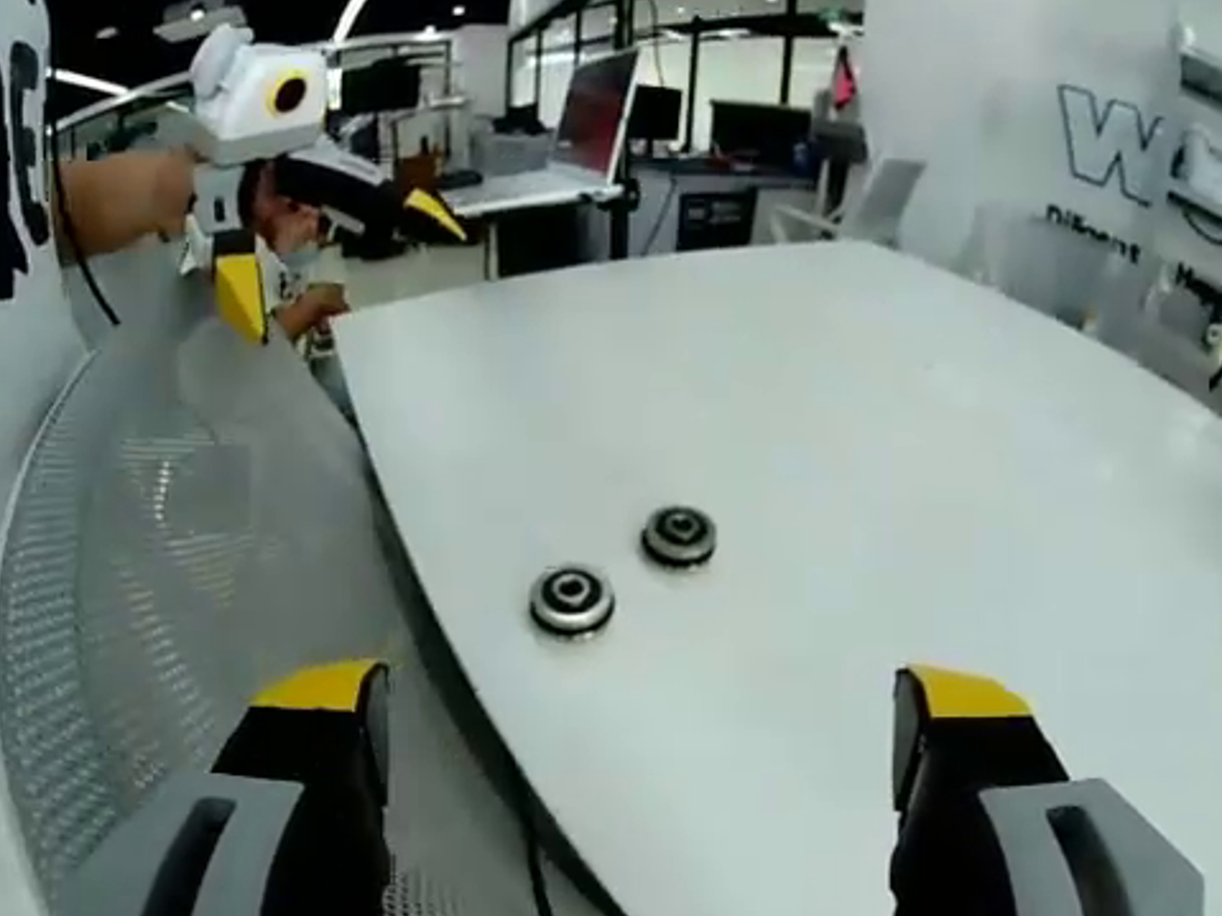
Query: Width across the small metal wheel located at (572,600), please. [centimeters] Answer in a sentence.
Result: The small metal wheel located at (572,600) is approximately 4.1 cm in width.
Query: depth of the small metal wheel located at (572,600)
[centimeters] Answer in a sentence.
Result: The small metal wheel located at (572,600) has a depth from the camera of 25.8 cm.
